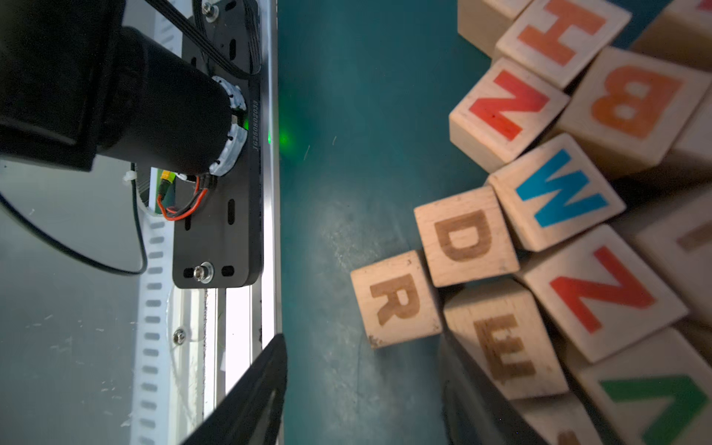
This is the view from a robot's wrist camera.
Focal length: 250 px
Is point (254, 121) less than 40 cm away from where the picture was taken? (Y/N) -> Y
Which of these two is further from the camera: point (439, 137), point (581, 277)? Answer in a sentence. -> Point (439, 137) is deeper.
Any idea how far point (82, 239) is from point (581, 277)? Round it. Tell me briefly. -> Around 37 cm, point to point.
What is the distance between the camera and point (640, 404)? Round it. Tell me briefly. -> Estimated at 7 cm.
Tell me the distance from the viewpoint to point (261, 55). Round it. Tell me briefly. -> Maybe 18 cm.
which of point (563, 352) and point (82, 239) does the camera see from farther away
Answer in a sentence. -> Point (82, 239) is deeper.
